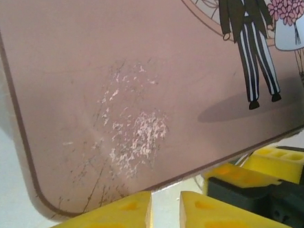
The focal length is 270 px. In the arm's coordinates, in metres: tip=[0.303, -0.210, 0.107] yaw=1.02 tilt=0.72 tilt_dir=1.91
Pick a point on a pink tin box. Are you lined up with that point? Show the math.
Pink tin box: at (113, 42)
Where the gripper would land if lowered straight down: (153, 198)
Error right in the image ~ -0.015 m
Error up in the image ~ 0.057 m
Image right, in the arm's axes = (cos(yaw), sin(yaw)) = (cos(1.02), sin(1.02)) = (0.523, 0.852)
Image up, in the arm's axes = (-sin(yaw), cos(yaw)) = (-0.852, 0.523)
Move = error right * image right + error up * image up = -0.015 * (0.523, 0.852) + 0.057 * (-0.852, 0.523) = (-0.056, 0.017) m
Target = tip + move = (0.303, -0.210) + (-0.056, 0.017) = (0.247, -0.193) m
Distance to move = sqrt((-0.056)**2 + 0.017**2) = 0.059 m
Lined up (within 0.02 m)? 0.059 >= 0.02, so no
